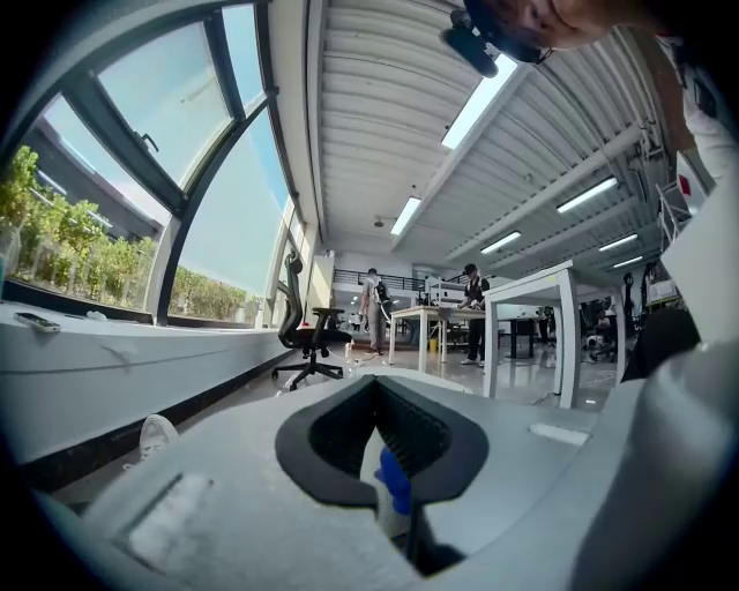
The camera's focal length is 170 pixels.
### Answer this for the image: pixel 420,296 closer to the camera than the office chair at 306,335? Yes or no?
no

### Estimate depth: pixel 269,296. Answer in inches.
83.6 in

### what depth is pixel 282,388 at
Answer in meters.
1.103 m

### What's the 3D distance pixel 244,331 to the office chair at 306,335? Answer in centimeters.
52.6 cm

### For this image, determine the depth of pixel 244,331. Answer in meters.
1.183 m

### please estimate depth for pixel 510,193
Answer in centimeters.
235.6 cm

